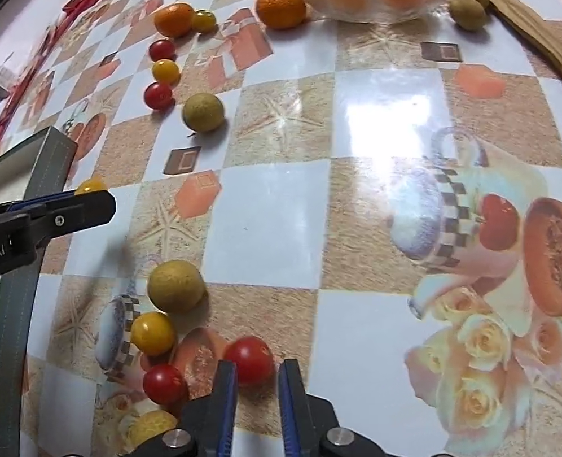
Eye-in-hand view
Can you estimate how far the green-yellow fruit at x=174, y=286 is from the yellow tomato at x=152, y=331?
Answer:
1.0 inches
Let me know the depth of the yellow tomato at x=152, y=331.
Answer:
6.0 inches
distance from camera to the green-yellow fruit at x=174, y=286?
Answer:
5.9 inches
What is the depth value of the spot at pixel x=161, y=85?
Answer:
9.1 inches
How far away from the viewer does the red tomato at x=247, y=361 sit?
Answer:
5.0 inches
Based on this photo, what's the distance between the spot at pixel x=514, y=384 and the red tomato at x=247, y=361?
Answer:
4.3 inches
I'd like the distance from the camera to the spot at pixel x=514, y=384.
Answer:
4.1 inches
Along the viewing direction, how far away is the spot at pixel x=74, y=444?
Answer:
6.3 inches
